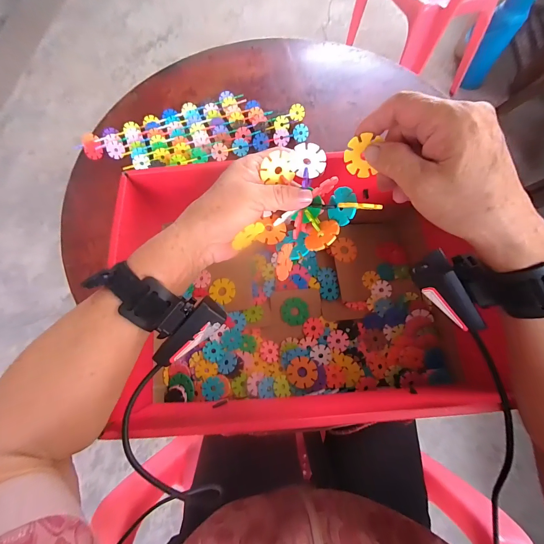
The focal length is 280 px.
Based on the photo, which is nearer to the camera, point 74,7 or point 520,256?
point 520,256

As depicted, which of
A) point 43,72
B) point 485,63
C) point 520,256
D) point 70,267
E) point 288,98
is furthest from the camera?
point 43,72

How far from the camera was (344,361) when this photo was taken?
40.8 cm

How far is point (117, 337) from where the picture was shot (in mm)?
217

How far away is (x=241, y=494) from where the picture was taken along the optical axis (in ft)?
1.539

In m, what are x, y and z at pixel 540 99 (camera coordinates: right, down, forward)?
(0.979, -0.630, 1.034)

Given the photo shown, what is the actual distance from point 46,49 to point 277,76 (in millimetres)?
1410

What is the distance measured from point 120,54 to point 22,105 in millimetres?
494

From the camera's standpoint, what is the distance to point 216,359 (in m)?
0.406

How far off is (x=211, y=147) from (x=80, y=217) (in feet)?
0.915

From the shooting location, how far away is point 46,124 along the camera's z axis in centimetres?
122.6

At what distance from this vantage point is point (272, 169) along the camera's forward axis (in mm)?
247

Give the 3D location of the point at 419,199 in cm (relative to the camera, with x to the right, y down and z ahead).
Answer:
(9.7, -4.8, 18.6)

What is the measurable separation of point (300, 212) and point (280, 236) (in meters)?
0.028

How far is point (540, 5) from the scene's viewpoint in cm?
123.6

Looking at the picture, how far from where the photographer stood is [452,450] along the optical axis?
0.776m

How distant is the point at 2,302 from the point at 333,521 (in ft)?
4.261

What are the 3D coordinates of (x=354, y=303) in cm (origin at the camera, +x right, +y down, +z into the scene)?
(12.8, 5.0, 44.2)

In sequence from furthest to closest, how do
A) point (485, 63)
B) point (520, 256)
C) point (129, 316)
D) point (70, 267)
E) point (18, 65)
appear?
1. point (18, 65)
2. point (485, 63)
3. point (70, 267)
4. point (129, 316)
5. point (520, 256)

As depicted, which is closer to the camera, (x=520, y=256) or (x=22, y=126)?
(x=520, y=256)

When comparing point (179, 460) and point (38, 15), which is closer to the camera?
point (179, 460)

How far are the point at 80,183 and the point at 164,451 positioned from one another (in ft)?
1.694

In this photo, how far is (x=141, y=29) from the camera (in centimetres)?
138.4
